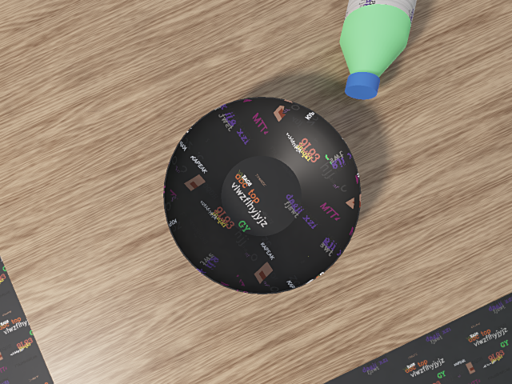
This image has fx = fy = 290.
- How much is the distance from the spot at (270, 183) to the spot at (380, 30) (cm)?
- ~17.0 cm
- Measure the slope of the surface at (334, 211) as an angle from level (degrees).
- ~43°
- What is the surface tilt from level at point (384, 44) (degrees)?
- ~31°
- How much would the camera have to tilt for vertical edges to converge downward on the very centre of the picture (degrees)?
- ~3°
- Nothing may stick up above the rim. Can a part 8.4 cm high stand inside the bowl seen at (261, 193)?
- No
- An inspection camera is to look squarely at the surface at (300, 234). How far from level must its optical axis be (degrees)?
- ~52°
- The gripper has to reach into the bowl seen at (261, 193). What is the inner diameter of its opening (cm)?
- ~17.5 cm
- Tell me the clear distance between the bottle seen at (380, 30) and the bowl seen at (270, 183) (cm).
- ~4.4 cm
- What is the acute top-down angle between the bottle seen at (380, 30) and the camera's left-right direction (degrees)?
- ~76°
